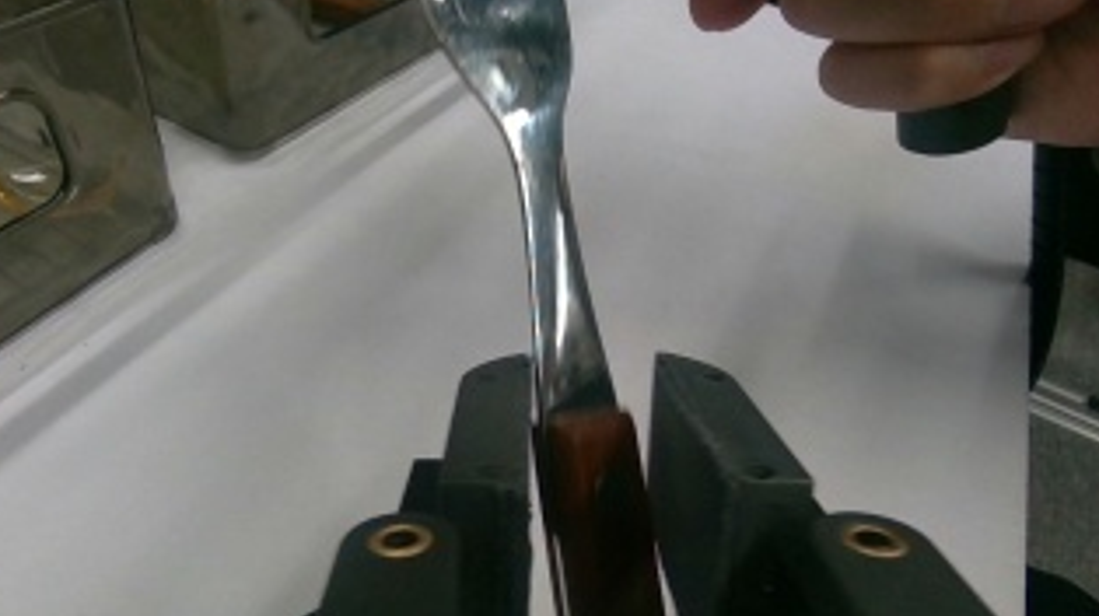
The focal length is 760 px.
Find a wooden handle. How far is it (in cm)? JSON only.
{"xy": [596, 512], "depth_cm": 8.7}
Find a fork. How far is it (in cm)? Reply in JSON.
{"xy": [491, 5], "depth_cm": 11.8}
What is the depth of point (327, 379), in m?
0.21
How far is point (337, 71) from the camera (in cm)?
28.6
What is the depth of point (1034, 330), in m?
0.27
